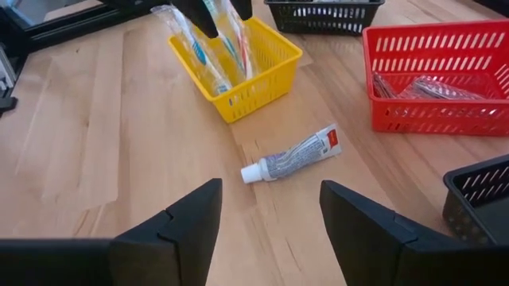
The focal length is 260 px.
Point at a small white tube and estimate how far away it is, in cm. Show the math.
Pixel: (276, 166)
Edges: (244, 182), (337, 137)
Size in pixels = √((337 − 244)² + (182 − 137)²) = 103 px
Actual size ≈ 9.9 cm
Depth = focal length × actual size ÷ size in pixels = 260 × 9.9 ÷ 103 = 25.0 cm
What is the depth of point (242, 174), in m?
0.27
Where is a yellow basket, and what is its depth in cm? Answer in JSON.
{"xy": [278, 54], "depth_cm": 31.4}
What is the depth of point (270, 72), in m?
0.27
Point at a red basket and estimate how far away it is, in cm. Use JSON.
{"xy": [456, 52], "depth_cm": 27.4}
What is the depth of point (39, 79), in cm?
45.0
